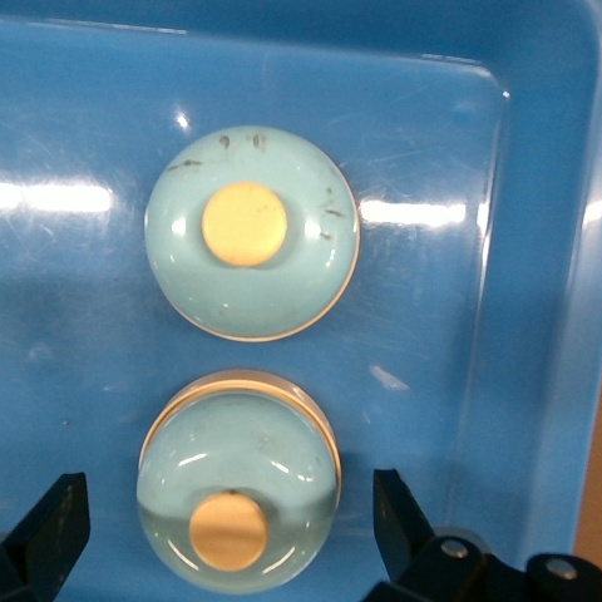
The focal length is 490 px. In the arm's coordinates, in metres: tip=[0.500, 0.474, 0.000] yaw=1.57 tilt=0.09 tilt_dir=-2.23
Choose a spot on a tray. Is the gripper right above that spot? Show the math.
Tray: pixel (24, 345)
Where the gripper would land: (230, 479)
Offset right in the picture ~ -0.069 m
Offset up in the picture ~ 0.046 m
Picture right, in the arm's axes = (cos(yaw), sin(yaw)) = (cos(1.57), sin(1.57)) = (0.001, 1.000)
Picture up, in the arm's axes = (-sin(yaw), cos(yaw)) = (-1.000, 0.001)
Move = offset right * picture right + offset up * picture up = -0.069 * (0.001, 1.000) + 0.046 * (-1.000, 0.001) = (-0.046, -0.069) m
Target = tip + move = (0.500, 0.474) + (-0.046, -0.069) = (0.454, 0.405) m
Distance to move = sqrt((-0.046)**2 + (-0.069)**2) = 0.083 m
Lined up (within 0.02 m)? 0.083 >= 0.02, so no
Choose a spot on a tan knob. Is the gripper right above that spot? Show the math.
Tan knob: pixel (227, 523)
Where the gripper would land: (230, 479)
Offset right in the picture ~ 0.005 m
Offset up in the picture ~ 0.007 m (measured in the arm's xy plane; from this camera angle, the point appears below the landing spot)
Picture right, in the arm's axes = (cos(yaw), sin(yaw)) = (cos(1.57), sin(1.57)) = (0.001, 1.000)
Picture up, in the arm's axes = (-sin(yaw), cos(yaw)) = (-1.000, 0.001)
Move = offset right * picture right + offset up * picture up = 0.005 * (0.001, 1.000) + 0.007 * (-1.000, 0.001) = (-0.007, 0.005) m
Target = tip + move = (0.500, 0.474) + (-0.007, 0.005) = (0.493, 0.479) m
Distance to move = sqrt((-0.007)**2 + 0.005**2) = 0.009 m
Lined up (within 0.02 m)? 0.009 < 0.02, so yes
